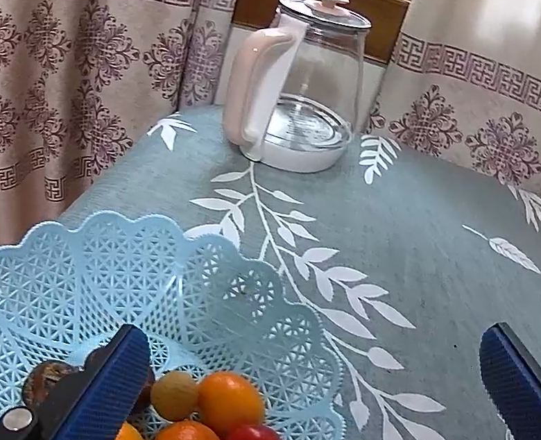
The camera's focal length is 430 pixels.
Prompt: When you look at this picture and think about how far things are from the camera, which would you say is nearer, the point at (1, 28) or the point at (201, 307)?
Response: The point at (201, 307).

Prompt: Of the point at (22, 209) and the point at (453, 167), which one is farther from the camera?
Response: The point at (22, 209).

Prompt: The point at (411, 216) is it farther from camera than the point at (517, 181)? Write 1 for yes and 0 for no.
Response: 0

